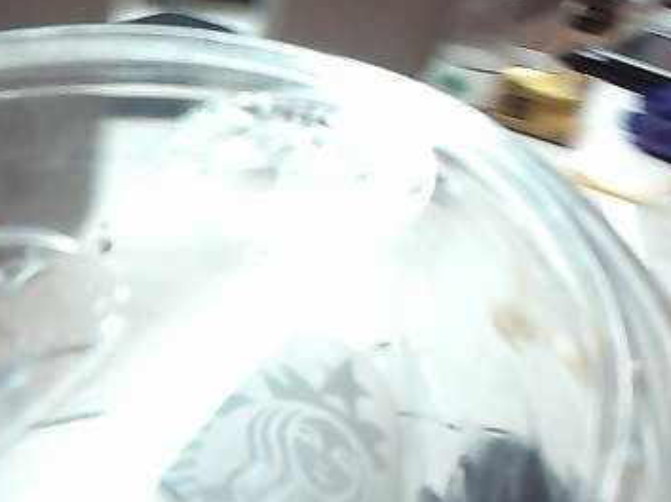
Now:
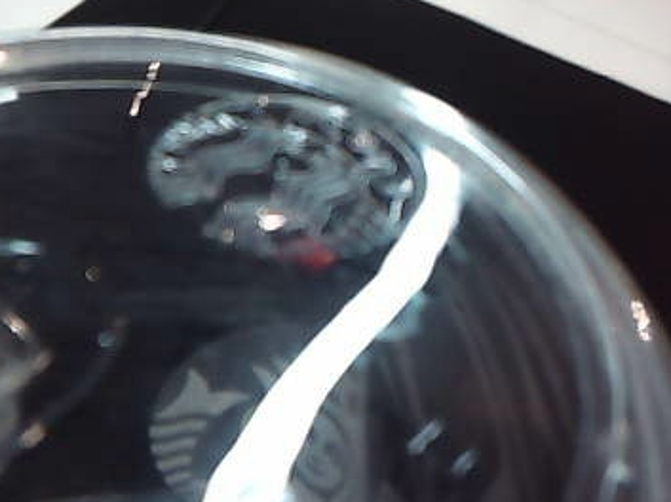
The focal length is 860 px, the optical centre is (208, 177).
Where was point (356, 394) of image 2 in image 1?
out of view
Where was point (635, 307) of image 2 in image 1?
out of view
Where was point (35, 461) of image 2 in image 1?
out of view
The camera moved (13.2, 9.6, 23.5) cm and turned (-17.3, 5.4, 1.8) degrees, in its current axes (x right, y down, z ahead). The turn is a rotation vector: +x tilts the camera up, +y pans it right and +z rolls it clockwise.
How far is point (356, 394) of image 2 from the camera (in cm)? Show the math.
In image 1: out of view, so can't triangulate
Depth ≈ 21.3 cm
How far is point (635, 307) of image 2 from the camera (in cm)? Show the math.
In image 1: out of view, so can't triangulate
Depth ≈ 24.6 cm
